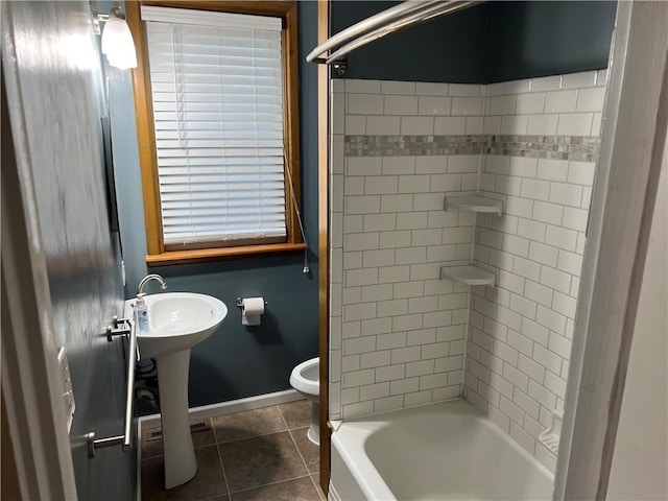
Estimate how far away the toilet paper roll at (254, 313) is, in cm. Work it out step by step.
Opposite edges: (253, 297), (253, 325)
Physical size ≈ 16.9 cm
Apparent size = 325 - 297 = 28 px
Focal length ≈ 480 px
Depth = focal length * physical size / apparent size = 480 * 16.9 / 28 = 289.7 cm
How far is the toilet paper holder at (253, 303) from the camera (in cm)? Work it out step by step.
Opposite edges: (236, 304), (266, 304)
Physical size ≈ 18.2 cm
Apparent size = 266 - 236 = 30 px
Depth = focal length * physical size / apparent size = 480 * 18.2 / 30 = 291.2 cm
